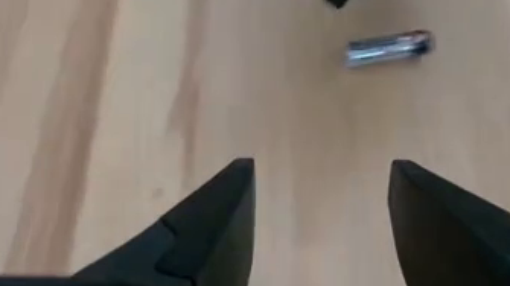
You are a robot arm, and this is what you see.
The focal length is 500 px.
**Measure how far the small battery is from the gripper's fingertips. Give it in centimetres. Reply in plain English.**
Distance is 18.9 cm.

